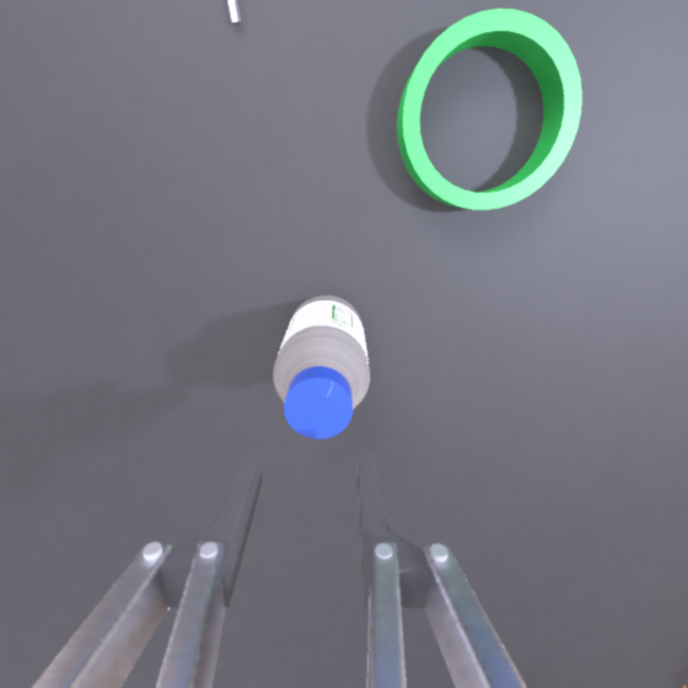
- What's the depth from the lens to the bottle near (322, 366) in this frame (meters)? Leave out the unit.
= 0.190
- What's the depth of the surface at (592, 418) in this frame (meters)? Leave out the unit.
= 0.312
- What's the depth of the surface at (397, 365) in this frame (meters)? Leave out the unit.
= 0.296
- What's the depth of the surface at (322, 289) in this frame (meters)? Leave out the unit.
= 0.277
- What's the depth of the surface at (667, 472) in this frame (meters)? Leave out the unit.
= 0.329
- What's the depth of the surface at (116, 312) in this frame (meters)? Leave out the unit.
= 0.281
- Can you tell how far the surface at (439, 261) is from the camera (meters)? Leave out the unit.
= 0.271
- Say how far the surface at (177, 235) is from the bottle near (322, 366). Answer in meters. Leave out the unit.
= 0.144
